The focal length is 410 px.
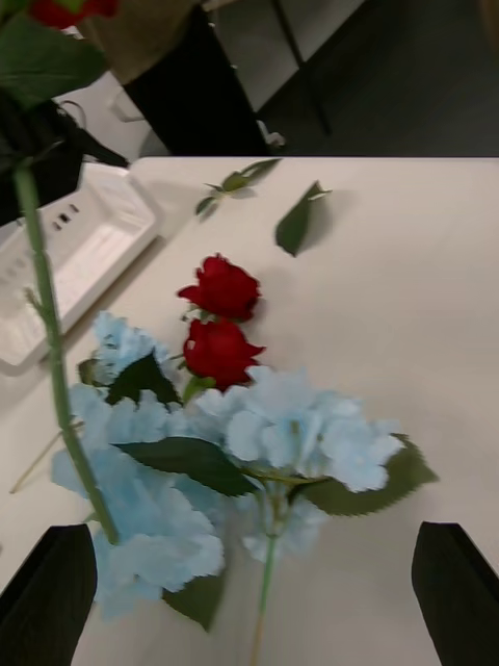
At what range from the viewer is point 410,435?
0.306 meters

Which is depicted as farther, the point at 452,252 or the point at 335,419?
the point at 452,252

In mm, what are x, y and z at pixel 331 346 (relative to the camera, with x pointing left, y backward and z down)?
(-83, -392, 11)

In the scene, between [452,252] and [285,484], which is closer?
[285,484]

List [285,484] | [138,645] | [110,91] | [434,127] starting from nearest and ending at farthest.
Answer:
[285,484] → [138,645] → [434,127] → [110,91]

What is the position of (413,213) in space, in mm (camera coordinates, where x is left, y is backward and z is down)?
(-180, -435, -129)

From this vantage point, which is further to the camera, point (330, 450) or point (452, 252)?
point (452, 252)

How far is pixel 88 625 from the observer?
1.158ft

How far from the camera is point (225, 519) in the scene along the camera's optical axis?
13.44 inches

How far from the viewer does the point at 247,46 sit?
2.461m

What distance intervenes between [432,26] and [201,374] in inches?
107.47

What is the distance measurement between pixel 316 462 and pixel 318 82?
9.318ft

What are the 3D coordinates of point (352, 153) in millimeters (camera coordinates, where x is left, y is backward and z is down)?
(-510, -1910, -850)

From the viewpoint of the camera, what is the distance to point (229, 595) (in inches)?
12.08

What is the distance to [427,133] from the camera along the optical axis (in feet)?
5.631

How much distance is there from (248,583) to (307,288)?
0.944ft

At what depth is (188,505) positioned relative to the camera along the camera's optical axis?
0.278 metres

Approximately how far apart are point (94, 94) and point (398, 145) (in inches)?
58.84

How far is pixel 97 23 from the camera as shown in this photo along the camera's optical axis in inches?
44.82

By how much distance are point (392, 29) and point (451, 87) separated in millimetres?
947

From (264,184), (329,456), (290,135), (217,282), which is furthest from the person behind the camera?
(290,135)

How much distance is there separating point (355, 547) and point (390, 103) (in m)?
2.232

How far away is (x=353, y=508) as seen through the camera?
0.297 meters
